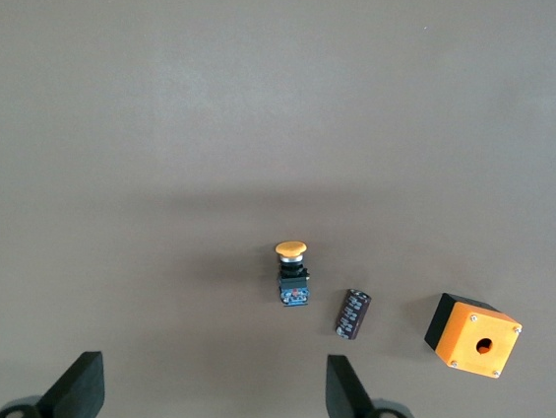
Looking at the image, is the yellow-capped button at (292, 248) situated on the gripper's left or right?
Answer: Right
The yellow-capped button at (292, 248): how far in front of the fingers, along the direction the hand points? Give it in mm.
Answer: Roughly 314 millimetres
